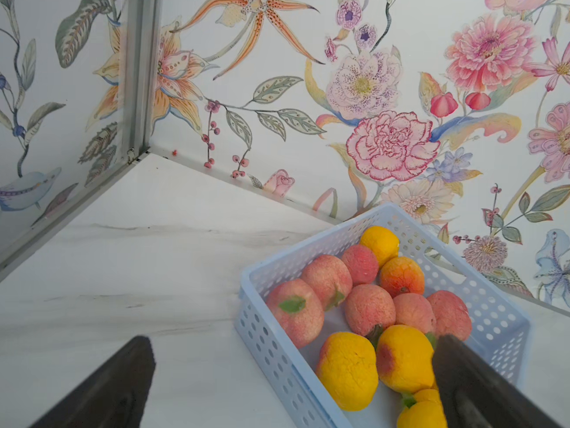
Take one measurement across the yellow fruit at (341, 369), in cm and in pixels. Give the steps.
Actual size ≈ 5.8 cm
Opposite edges: (318, 364), (377, 378)
Size in the image = sqrt((377 - 318)^2 + (378 - 364)^2) = 61 px
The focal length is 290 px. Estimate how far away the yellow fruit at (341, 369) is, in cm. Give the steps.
Distance = focal length * actual size / size in the image = 290 * 5.8 / 61 = 27.6 cm
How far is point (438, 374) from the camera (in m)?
0.094
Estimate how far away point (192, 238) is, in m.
0.408
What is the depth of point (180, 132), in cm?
54.7
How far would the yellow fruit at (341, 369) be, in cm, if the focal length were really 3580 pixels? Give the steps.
Distance = focal length * actual size / size in the image = 3580 * 5.8 / 61 = 340.4 cm
